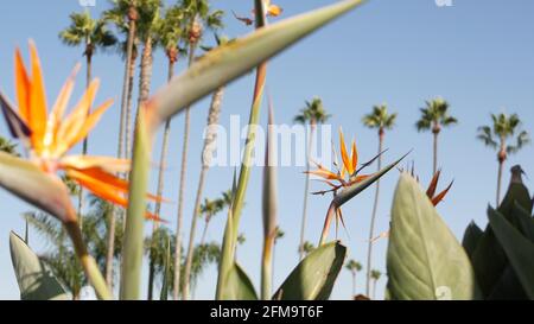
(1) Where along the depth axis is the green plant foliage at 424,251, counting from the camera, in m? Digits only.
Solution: 1.97
